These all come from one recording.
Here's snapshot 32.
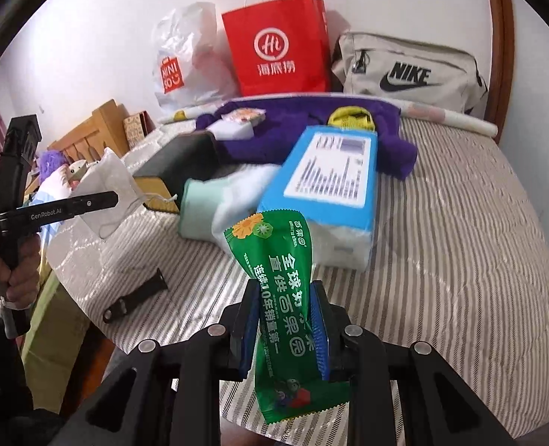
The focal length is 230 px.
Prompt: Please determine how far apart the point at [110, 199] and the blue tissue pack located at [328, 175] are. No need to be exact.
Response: About 23 centimeters.

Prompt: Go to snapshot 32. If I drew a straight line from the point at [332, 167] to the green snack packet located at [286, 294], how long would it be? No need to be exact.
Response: About 13 centimeters.

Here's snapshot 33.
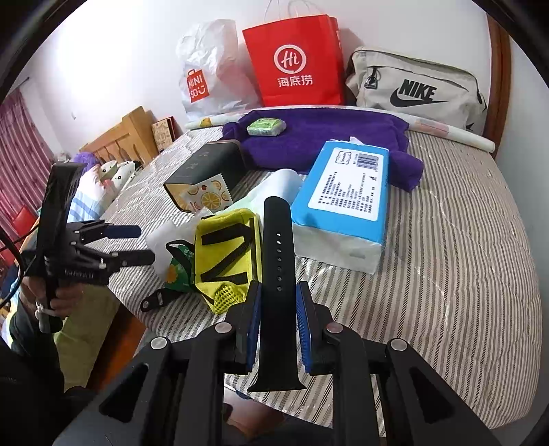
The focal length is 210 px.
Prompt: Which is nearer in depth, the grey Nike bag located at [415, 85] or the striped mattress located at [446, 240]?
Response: The striped mattress.

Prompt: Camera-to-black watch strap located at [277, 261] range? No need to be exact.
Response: About 13 centimeters.

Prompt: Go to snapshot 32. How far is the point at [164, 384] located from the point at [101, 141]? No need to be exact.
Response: About 130 centimeters.

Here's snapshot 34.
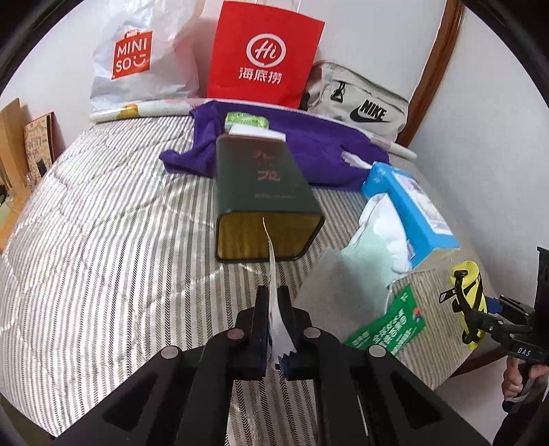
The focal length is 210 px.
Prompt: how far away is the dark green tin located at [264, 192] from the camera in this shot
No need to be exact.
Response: About 15 centimeters.

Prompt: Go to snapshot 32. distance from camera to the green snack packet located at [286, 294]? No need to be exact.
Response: About 11 centimeters.

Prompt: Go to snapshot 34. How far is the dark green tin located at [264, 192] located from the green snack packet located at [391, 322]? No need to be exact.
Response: About 17 centimeters.

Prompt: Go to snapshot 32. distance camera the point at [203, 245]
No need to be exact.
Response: About 24 centimeters.

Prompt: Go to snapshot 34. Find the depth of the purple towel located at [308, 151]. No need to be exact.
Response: About 34 centimeters.

